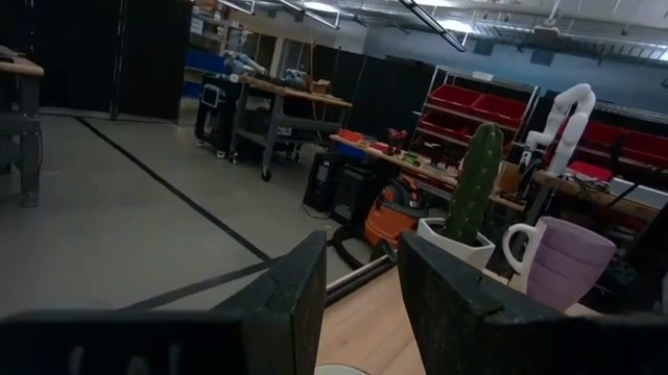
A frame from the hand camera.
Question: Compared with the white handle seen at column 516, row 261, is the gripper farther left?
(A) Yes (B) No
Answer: A

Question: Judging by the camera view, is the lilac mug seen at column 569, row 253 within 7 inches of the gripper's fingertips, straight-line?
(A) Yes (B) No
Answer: B

